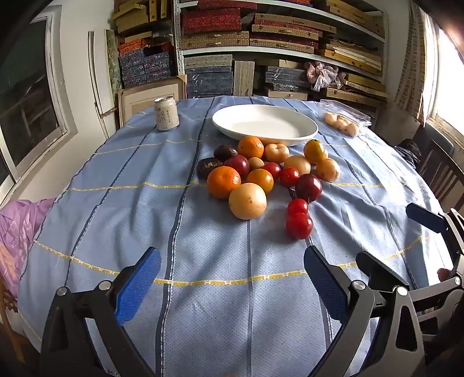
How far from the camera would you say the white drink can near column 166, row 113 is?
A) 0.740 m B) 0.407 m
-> B) 0.407 m
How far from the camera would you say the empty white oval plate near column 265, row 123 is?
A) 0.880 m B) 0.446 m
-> B) 0.446 m
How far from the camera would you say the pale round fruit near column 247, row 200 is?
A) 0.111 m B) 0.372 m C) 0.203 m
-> C) 0.203 m
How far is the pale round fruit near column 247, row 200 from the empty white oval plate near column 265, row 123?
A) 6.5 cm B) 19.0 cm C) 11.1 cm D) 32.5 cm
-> D) 32.5 cm
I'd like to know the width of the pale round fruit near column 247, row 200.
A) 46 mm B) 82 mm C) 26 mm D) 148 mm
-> A) 46 mm
